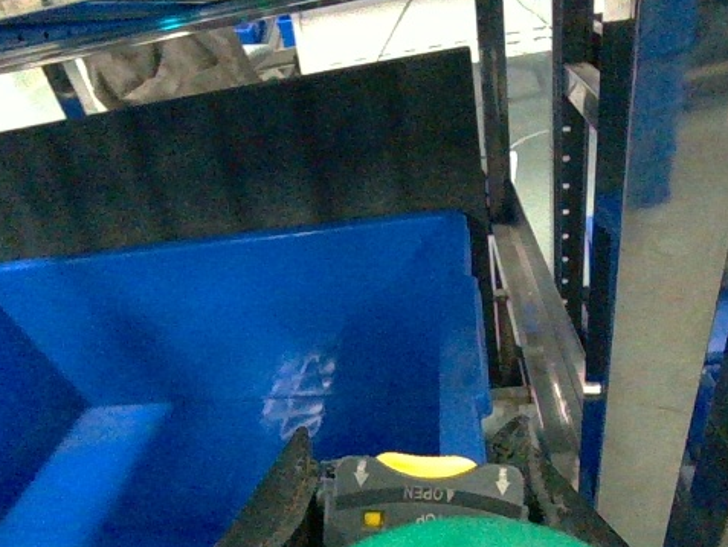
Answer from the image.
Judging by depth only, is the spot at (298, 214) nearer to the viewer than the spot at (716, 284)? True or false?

false

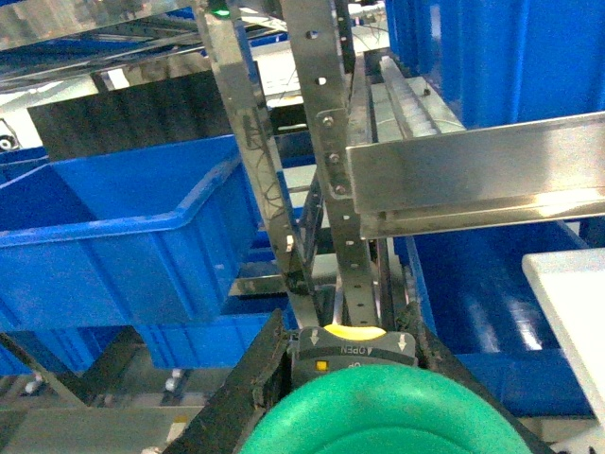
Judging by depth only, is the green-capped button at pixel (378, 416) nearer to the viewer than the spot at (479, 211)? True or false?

true

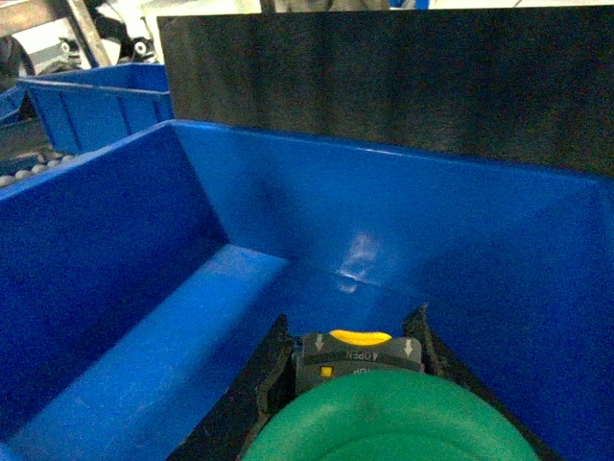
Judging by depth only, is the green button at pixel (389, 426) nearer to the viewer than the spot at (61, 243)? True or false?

true

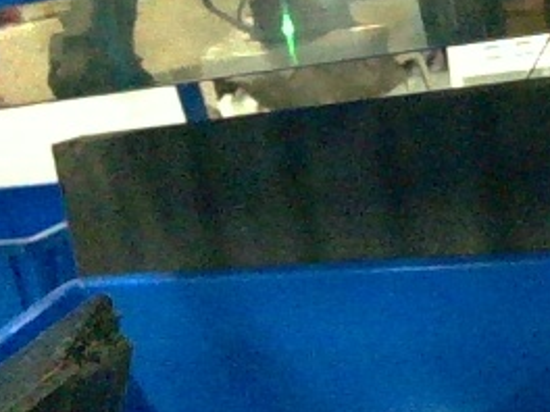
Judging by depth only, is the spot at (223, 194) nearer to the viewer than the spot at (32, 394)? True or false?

false

